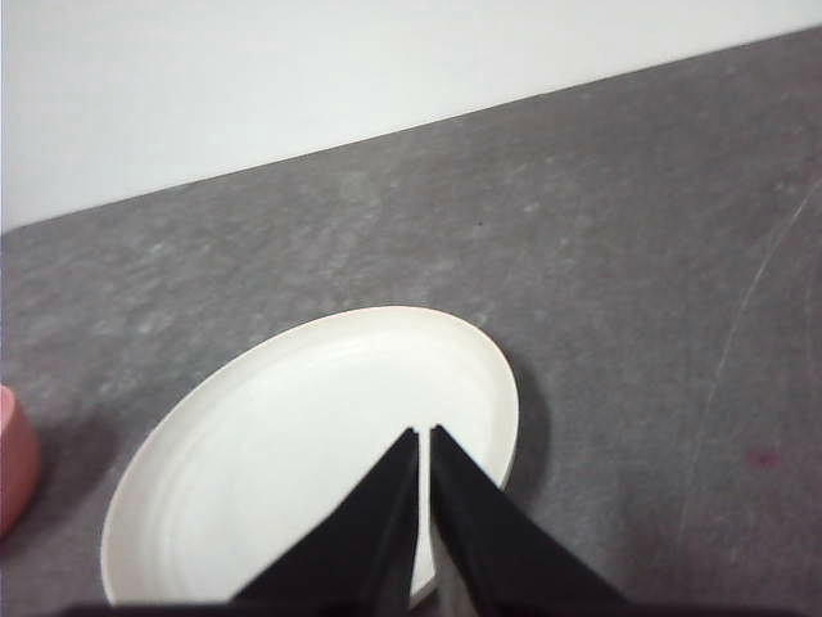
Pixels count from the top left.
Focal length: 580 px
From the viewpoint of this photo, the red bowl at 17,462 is 12.3 in away.
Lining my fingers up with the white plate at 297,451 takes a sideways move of 2.5 in to the left.
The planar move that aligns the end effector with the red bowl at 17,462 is 8.6 in to the left and 4.7 in down.
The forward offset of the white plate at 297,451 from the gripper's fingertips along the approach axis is 5.8 in.
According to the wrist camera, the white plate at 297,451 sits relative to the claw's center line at 4.2 in down.
